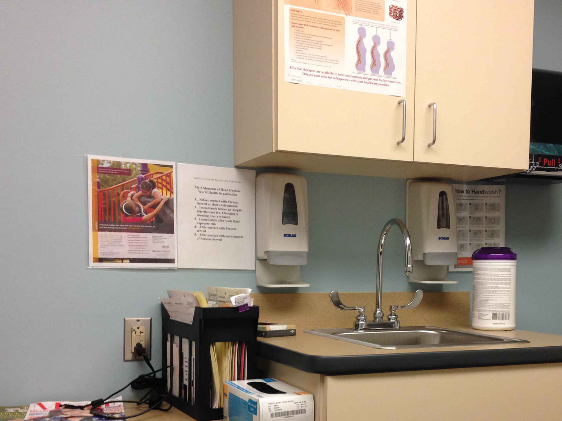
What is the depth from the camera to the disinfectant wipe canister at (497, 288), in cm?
199.6
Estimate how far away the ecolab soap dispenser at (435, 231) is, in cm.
211.9
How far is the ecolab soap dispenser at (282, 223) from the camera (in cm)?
189.8
